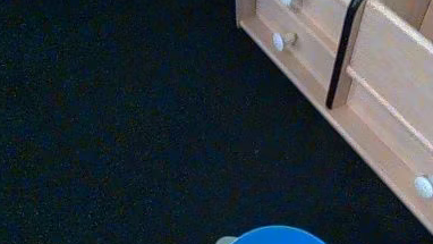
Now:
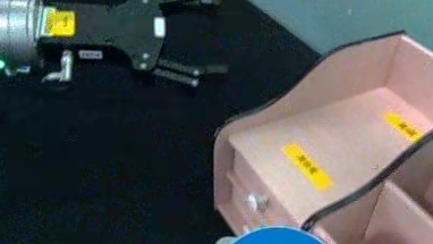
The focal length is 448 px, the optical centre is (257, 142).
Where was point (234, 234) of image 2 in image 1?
[261, 51]
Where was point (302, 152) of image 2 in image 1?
out of view
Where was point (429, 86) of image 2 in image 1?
out of view
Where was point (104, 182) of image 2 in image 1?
[108, 4]
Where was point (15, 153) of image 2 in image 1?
out of view
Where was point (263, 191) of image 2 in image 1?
out of view
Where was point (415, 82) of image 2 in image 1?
out of view
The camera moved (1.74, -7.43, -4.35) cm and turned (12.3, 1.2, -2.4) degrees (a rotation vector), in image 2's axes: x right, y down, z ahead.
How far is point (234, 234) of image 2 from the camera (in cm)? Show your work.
In image 1: (261, 51)
Lens distortion: small
Without the rotation = (261, 51) rotated by (-12.3, -1.2, 2.4) degrees = (253, 148)
Disparity in y = 148 - 234 = -86 px
Pixels from centre = 148 - 142 = 6 px
Depth = (focal length × move down - pixels from centre × move ahead) / disparity = (448 × (-7.43) - 6 × (-4.35)) / (-86) = (-3328.64 - (-26.1)) / (-86) = -3302.54 / (-86) = 38.4 cm
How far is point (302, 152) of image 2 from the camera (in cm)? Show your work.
In image 1: out of view, so can't triangulate
Estimated depth ≈ 34.5 cm
